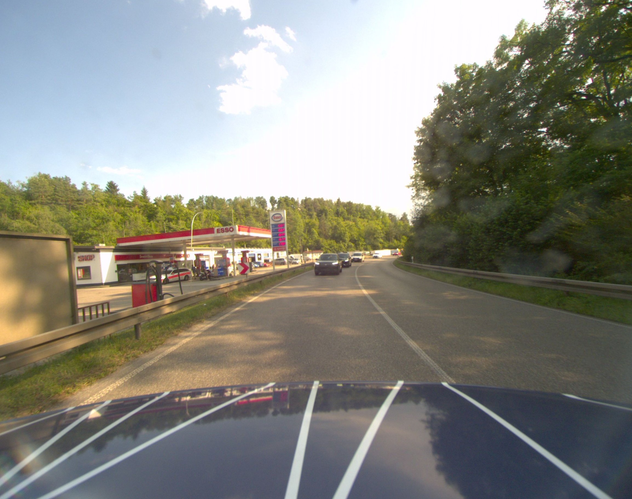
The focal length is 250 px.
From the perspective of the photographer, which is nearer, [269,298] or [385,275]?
[269,298]

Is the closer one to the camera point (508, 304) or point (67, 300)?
point (67, 300)

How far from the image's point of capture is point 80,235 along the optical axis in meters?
72.9

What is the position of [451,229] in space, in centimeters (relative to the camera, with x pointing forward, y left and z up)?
(1748, -950, 136)

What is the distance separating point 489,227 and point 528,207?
1.72 m

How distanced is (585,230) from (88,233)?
322 feet

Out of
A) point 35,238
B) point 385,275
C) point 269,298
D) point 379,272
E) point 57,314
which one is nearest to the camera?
point 57,314

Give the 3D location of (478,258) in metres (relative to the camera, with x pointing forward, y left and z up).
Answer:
(13.02, -8.49, -0.49)

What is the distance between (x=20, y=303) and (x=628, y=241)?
1485cm

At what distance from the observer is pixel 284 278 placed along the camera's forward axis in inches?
661

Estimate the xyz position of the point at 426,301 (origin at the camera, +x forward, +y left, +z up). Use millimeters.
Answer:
(8397, -3745, -1775)

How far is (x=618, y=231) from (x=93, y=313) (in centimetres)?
1544

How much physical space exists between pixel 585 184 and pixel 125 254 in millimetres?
39788

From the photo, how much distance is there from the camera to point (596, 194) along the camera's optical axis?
12.0 meters

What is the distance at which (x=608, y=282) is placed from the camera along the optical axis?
669 centimetres

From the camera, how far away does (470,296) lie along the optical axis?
9.23 m

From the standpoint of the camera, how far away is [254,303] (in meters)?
8.89

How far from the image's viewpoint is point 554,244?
32.2ft

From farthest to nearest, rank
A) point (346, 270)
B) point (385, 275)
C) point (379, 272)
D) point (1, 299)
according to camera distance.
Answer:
point (346, 270)
point (379, 272)
point (385, 275)
point (1, 299)

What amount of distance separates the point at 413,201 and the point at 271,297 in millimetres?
41578

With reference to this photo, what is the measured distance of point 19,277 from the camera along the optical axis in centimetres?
385

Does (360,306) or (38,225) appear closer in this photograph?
(360,306)

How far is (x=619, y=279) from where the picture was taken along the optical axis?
722 cm
